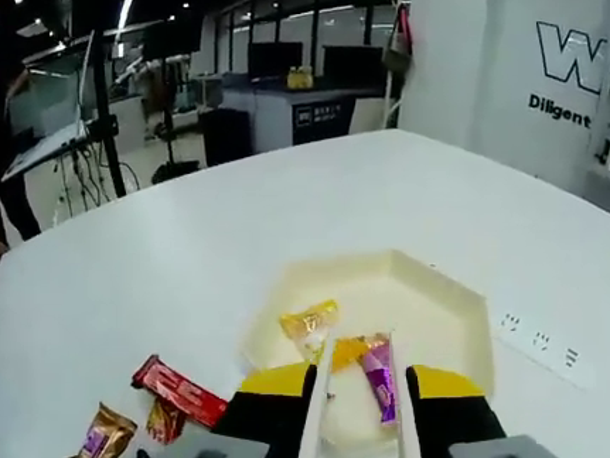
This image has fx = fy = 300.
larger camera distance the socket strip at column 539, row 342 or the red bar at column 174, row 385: socket strip
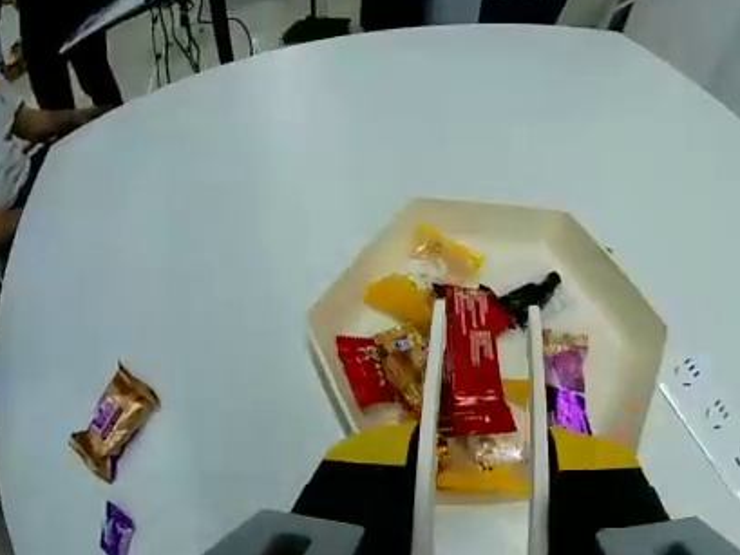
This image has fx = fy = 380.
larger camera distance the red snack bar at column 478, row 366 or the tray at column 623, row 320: tray
